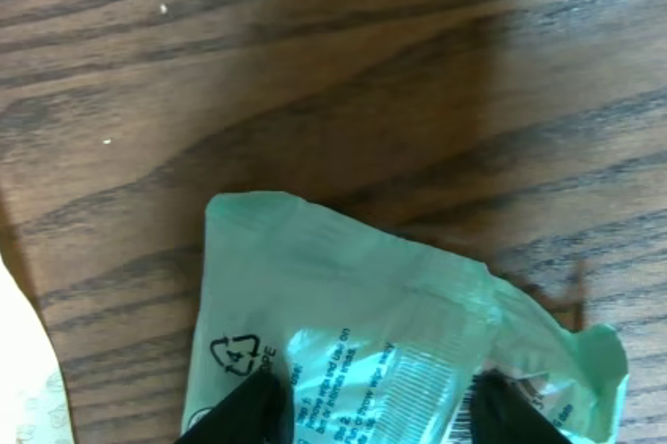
- What's the left-right, up-down, front-back correction to get the jaws on the green packet near [342, 305] in centimetres? Roughly is fine. Format: JSON Use signs: + is right and up and forward.
- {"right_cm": 0, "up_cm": 2, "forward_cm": 0}
